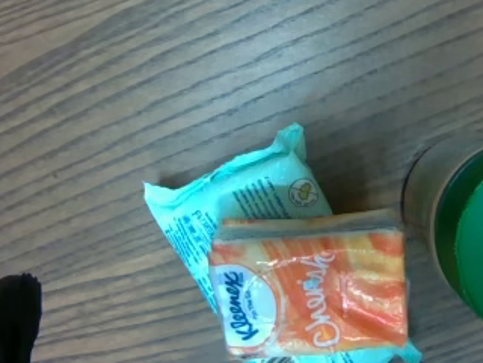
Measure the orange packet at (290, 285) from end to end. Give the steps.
Real span ≈ 7.3 cm
Endpoints: (215, 290), (403, 278)
Apparent span = √((403 - 215)² + (290 - 278)²) = 188 px
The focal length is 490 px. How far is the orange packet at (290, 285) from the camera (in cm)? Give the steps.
Distance from the camera = focal length × real span / apparent span = 490 × 7.3 / 188 = 19.0 cm
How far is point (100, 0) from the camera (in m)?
0.243
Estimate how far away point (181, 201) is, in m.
0.215
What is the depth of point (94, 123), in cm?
24.5
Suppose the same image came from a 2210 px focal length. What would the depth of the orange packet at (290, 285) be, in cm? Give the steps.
Distance from the camera = focal length × real span / apparent span = 2210 × 7.3 / 188 = 85.8 cm
